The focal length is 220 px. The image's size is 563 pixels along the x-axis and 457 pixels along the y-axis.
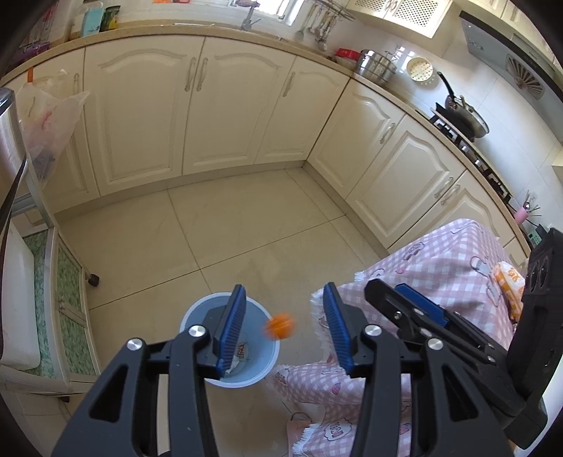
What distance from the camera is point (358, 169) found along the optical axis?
1172 millimetres

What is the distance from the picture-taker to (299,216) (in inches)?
46.87

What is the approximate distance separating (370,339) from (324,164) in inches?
54.81

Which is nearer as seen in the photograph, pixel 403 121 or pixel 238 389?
pixel 238 389

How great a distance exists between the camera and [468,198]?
2.356ft

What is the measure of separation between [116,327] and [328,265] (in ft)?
3.18

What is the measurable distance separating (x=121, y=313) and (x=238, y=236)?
23.86 inches

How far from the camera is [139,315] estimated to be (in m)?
0.61

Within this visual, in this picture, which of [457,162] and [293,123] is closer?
[457,162]

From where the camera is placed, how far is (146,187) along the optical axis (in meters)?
0.87

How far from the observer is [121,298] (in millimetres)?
607

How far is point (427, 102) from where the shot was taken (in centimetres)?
107.2

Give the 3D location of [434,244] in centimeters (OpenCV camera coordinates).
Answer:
(31.0, 2.1, 36.7)

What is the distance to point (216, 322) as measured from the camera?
87mm

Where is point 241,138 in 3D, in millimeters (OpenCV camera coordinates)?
(-210, -478, 986)

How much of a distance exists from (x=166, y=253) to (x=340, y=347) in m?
0.87

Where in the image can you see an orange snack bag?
(508, 285)

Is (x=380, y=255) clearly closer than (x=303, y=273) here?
No
